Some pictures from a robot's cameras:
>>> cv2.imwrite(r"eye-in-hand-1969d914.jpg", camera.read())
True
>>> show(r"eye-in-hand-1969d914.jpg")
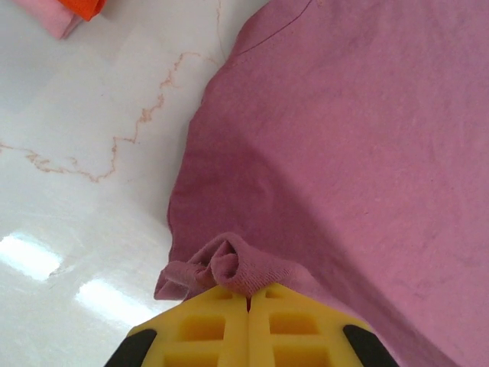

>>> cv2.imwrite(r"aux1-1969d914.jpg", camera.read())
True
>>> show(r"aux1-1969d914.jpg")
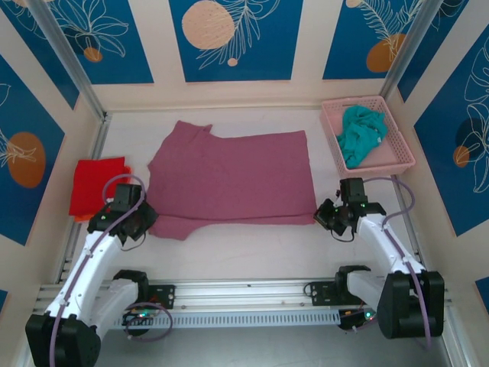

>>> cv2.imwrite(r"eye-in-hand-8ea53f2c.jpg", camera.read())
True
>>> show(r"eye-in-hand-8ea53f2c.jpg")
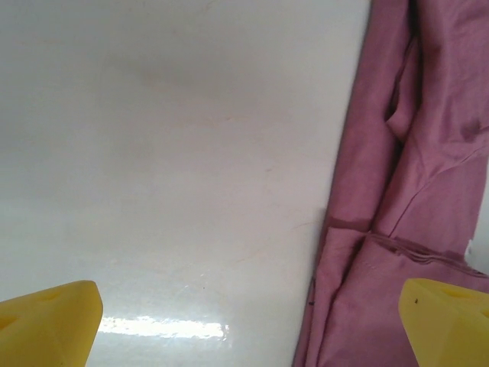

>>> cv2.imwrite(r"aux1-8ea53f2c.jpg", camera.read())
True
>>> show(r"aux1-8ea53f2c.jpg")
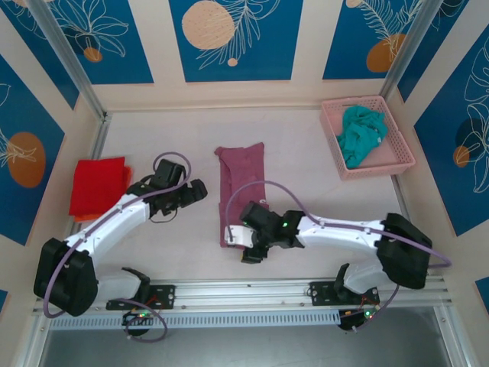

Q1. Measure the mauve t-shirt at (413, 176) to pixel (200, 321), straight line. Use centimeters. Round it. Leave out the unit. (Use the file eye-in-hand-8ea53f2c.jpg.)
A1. 18

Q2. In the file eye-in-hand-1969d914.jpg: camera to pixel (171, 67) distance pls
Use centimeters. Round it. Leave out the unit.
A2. 17

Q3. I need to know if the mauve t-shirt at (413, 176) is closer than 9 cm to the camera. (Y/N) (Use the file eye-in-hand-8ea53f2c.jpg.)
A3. N

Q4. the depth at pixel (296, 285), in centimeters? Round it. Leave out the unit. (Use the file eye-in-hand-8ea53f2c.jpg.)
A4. 21

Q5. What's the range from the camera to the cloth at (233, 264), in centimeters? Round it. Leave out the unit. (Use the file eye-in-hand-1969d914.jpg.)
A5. 8

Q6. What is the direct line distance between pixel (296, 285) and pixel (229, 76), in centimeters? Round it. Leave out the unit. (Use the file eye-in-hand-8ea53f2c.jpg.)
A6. 15

